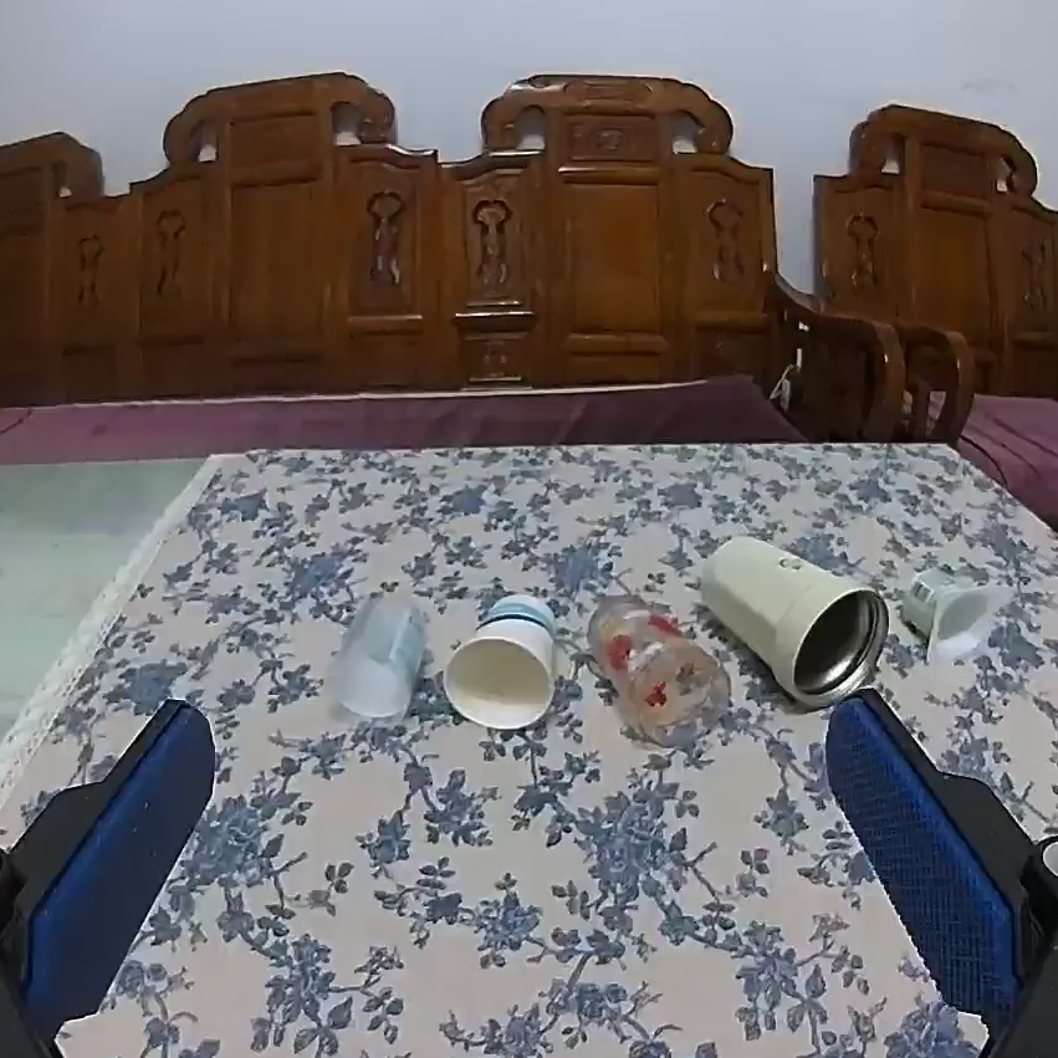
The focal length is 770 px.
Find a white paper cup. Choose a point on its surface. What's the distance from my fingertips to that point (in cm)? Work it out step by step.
Where the fingertips would meet: at (521, 686), depth ≈ 13.1 cm
White paper cup: at (499, 676), depth ≈ 48.5 cm
Ahead = object depth − fingertip depth = 48.5 − 13.1 = 35.4 cm
Right of the fingertips ≈ -1.5 cm
Down from the fingertips ≈ 8.8 cm
Distance = √(ahead² + right² + down²) = √(35.4² + (-1.5)² + 8.8²) = 36.5 cm
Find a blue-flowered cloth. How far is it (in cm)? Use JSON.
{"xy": [561, 975], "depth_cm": 31.9}
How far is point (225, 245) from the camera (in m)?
1.504
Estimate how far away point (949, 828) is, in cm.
7.6
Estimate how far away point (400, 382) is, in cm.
155.9
